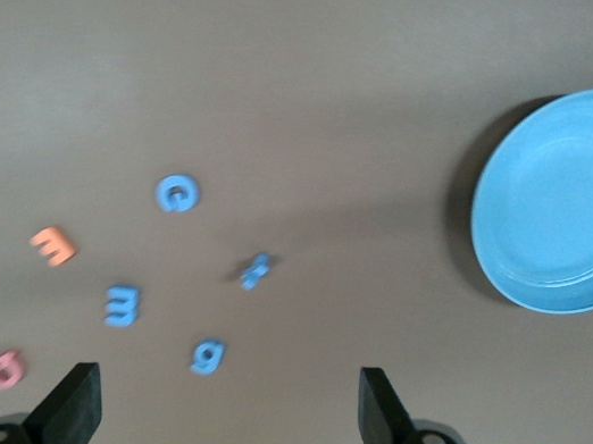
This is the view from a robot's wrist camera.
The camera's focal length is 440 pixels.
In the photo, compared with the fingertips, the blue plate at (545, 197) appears higher.
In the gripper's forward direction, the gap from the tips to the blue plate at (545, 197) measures 236 mm.
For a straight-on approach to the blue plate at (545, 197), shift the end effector 269 mm to the right and 64 mm up.
